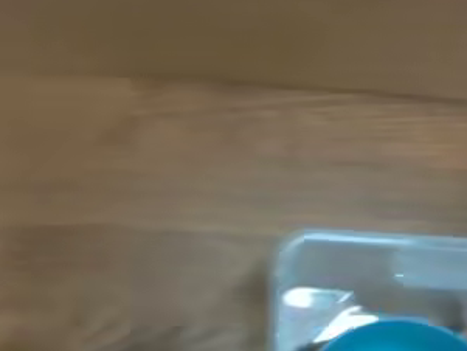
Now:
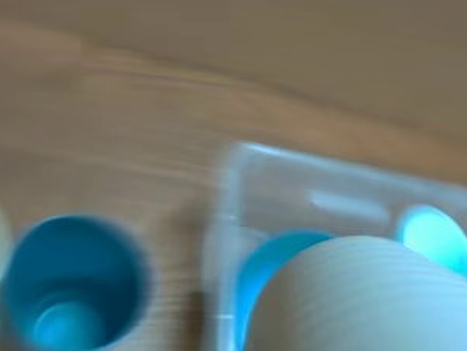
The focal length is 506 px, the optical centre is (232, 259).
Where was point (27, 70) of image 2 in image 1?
[82, 133]
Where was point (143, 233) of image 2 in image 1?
[211, 306]
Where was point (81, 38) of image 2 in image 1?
[135, 81]
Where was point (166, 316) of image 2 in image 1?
out of view
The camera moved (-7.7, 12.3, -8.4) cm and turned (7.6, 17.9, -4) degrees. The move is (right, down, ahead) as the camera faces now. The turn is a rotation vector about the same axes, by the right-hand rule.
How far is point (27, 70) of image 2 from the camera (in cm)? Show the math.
In image 1: (82, 133)
Lens distortion: small
Without the rotation = (82, 133) rotated by (-7.6, -17.9, 4) degrees = (-98, 172)
Parallax in x = -98 − 27 = -125 px
Pixels from centre = -98 − 232 = -330 px
Depth = (focal length × move right − pixels from centre × move ahead) ÷ parallax = (506 × (-7.7) − (-330) × (-8.4)) ÷ (-125) = (-3896.2 − 2772) ÷ (-125) = -6668.2 ÷ (-125) = 53.3 cm
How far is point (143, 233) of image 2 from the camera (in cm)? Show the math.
In image 1: (211, 306)
Lens distortion: small
Without the rotation = (211, 306) rotated by (-7.6, -17.9, 4) degrees = (36, 373)
Parallax in y = 373 − 233 = 140 px
Pixels from centre = 373 − 259 = 114 px
Depth = (focal length × move down − pixels from centre × move ahead) ÷ parallax = (506 × 12.3 − 114 × (-8.4)) ÷ 140 = (6223.8 − (-957.6)) ÷ 140 = 7181.4 ÷ 140 = 51.3 cm
